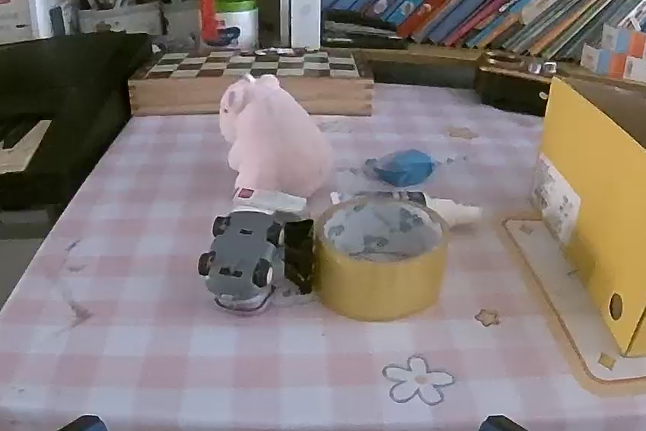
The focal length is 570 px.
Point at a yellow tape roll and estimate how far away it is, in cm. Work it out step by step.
Location: (372, 234)
Opposite edges: (316, 258), (446, 258)
Apparent span = 446 − 316 = 130 px
Real span ≈ 8.1 cm
Distance = focal length × real span ÷ apparent span = 570 × 8.1 ÷ 130 = 35.5 cm
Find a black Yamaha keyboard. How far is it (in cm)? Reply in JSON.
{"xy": [13, 124], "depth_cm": 59.9}
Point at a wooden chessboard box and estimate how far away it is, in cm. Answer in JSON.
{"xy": [330, 83], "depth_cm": 62.2}
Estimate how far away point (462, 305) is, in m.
0.36
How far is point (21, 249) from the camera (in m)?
1.02
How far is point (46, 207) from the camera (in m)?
0.53
